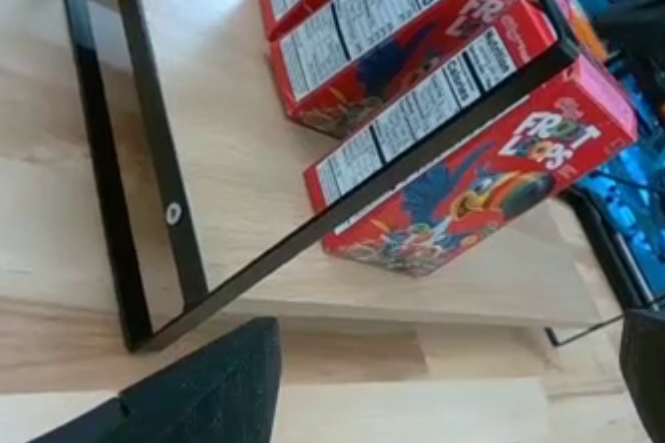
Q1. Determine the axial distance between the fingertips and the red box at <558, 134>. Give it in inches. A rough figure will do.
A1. Approx. 6 in

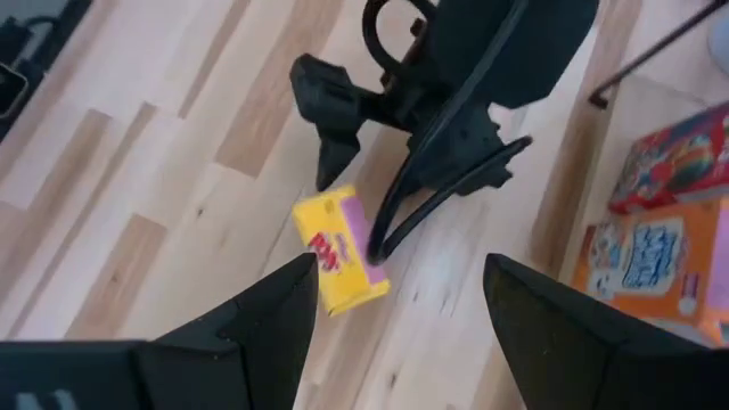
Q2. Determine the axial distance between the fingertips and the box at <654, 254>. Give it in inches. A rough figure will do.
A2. Approx. 4 in

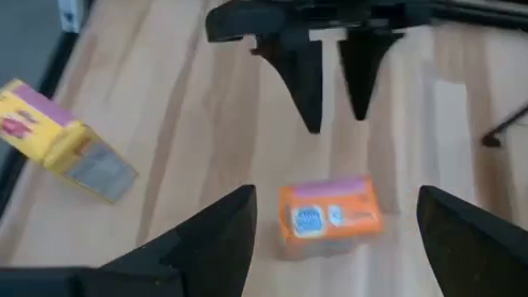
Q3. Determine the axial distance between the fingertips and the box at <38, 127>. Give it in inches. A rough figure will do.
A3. Approx. 5 in

